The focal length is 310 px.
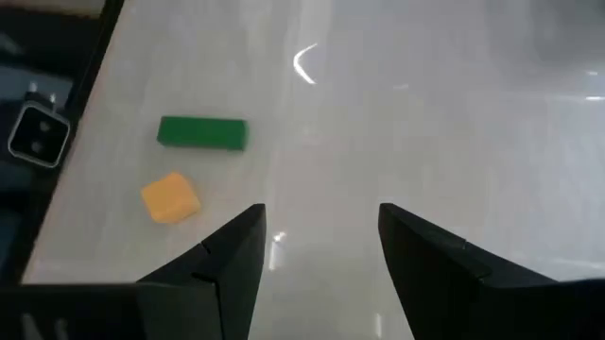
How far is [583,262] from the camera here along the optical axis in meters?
0.233

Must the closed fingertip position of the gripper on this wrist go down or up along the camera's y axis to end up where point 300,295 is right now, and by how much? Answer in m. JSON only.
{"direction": "down", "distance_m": 0.079}

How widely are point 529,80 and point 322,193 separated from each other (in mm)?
220

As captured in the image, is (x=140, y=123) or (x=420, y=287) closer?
(x=420, y=287)

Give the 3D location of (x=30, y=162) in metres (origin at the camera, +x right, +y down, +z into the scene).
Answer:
(-0.214, -0.003, 0.242)

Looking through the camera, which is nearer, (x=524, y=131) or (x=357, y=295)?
(x=357, y=295)

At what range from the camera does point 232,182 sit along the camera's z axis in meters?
0.261

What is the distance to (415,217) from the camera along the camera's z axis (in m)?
0.095

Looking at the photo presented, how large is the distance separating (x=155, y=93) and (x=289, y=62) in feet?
0.429

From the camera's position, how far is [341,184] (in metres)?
0.258

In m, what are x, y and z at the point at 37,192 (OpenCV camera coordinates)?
(-0.224, 0.021, 0.259)

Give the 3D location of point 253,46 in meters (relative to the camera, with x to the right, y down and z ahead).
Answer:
(-0.045, -0.119, 0.302)

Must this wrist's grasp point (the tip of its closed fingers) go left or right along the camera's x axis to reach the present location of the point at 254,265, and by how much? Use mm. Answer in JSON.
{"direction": "left", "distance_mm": 23}

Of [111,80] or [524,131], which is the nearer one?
[524,131]

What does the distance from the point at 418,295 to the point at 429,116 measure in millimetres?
224

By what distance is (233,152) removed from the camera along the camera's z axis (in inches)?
10.61

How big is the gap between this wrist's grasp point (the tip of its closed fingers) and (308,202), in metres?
0.145

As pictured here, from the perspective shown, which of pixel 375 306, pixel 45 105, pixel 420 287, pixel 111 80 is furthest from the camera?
pixel 111 80

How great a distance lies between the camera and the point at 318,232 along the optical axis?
247 millimetres

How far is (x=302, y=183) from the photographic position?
25.9cm

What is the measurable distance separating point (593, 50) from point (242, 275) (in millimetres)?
387

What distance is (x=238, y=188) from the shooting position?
260 millimetres

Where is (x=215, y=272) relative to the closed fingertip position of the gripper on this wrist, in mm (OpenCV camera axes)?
(-27, 2, -49)

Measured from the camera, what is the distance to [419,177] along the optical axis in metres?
0.257

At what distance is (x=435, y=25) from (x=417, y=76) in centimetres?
6.4

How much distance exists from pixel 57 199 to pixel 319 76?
25.5 centimetres

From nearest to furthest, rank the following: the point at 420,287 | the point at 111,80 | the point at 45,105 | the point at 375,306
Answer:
1. the point at 420,287
2. the point at 375,306
3. the point at 45,105
4. the point at 111,80
